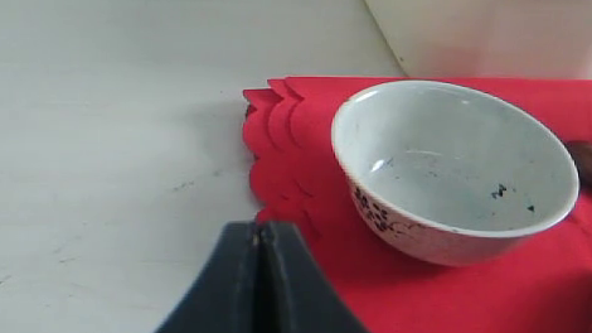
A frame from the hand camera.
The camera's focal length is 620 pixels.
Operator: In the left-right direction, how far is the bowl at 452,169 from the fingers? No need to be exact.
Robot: My estimate is 11 centimetres right.
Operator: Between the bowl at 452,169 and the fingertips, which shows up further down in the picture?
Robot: The fingertips are further down in the picture.
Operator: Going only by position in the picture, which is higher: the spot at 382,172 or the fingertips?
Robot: In the picture, the spot at 382,172 appears higher than the fingertips.
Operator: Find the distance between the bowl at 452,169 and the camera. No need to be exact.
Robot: It's about 37 centimetres away.
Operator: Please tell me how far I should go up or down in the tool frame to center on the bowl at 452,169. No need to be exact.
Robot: It's 10 centimetres down in the gripper's frame.
